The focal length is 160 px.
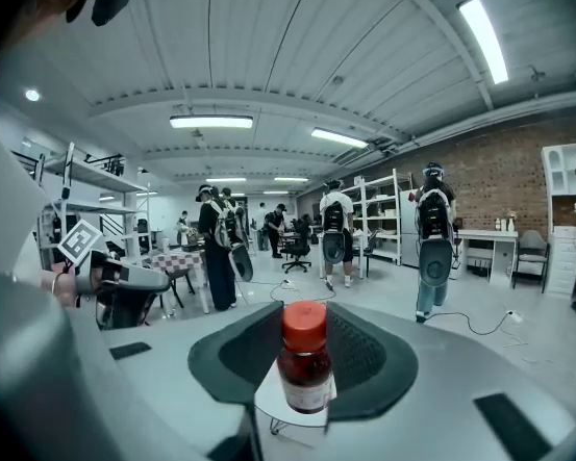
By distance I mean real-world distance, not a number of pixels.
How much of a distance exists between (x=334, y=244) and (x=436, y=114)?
3.22 meters

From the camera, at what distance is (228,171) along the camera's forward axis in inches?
204.21

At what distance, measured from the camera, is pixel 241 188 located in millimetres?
5391

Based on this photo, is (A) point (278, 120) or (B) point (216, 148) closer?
(A) point (278, 120)

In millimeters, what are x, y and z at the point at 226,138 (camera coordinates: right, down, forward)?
(-1457, -2087, 3236)

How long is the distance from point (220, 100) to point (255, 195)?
3909 mm

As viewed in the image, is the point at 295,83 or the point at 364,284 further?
the point at 364,284

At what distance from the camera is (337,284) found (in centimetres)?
244.7

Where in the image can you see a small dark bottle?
[305, 375]

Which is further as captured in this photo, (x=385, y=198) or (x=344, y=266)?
(x=385, y=198)

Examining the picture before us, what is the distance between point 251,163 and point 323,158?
89.78 inches

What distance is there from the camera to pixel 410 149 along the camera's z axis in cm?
265.3

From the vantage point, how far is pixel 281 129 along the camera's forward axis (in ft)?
9.79

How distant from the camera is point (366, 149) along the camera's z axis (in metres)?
3.39

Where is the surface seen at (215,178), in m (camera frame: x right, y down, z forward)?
(-2.499, -1.738, 5.013)

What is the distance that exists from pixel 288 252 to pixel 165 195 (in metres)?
5.36

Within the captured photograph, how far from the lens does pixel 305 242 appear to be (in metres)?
3.27

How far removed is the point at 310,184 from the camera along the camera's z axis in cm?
572.5
